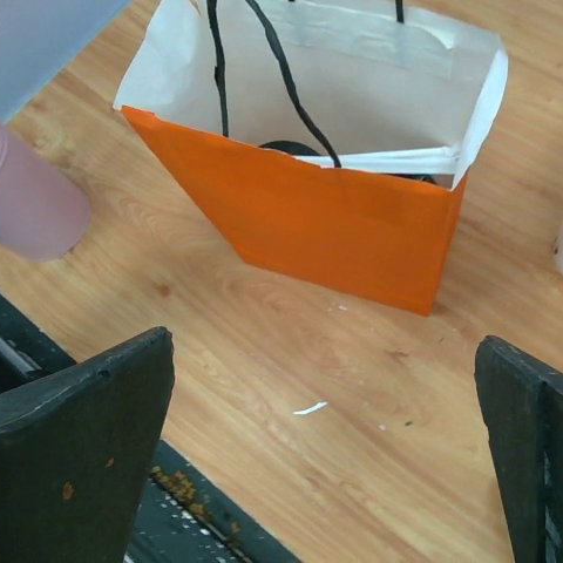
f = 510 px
The gap between the jaw tips and the bag seen at column 312, row 106 is about 0.33 m.
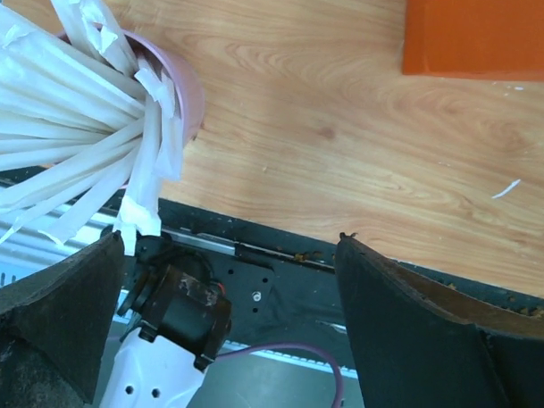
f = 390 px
The gap between the jaw tips and the orange paper bag seen at column 492, row 29 is about 0.23 m.
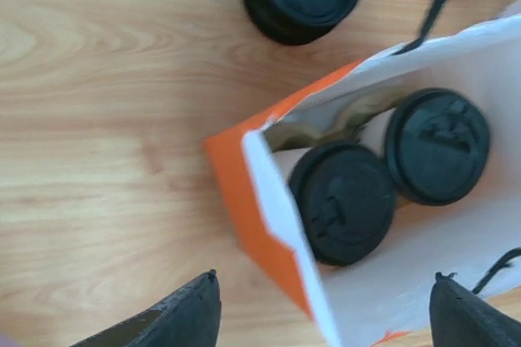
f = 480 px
The gap between the jaw tips and the black lid seen at column 342, row 186 is about 0.18 m.
